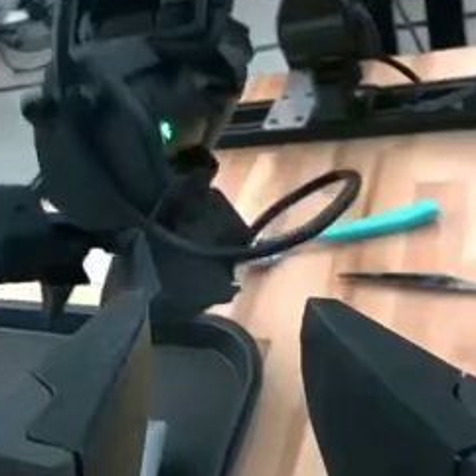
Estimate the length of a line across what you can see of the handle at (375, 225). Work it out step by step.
Actual span ≈ 10.2 cm
Opposite edges: (319, 240), (437, 209)
Span in pixels = √((437 − 319)² + (240 − 209)²) = 122 px
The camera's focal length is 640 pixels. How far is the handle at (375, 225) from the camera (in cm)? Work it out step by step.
Depth = focal length × actual span / span in pixels = 640 × 10.2 / 122 = 53.5 cm
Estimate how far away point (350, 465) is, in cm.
8.4
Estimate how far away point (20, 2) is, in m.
4.140
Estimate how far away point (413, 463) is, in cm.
6.7
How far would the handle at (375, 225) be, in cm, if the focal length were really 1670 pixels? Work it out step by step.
Depth = focal length × actual span / span in pixels = 1670 × 10.2 / 122 = 139.6 cm
